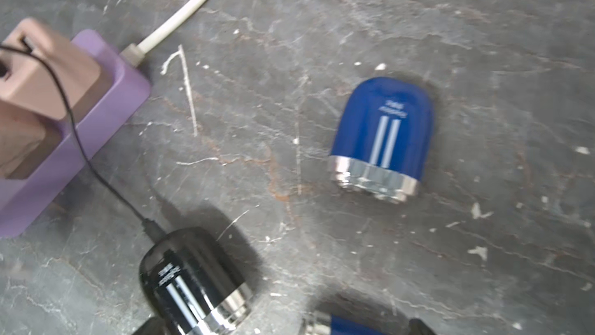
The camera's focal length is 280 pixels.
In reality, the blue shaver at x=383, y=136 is 5 cm wide.
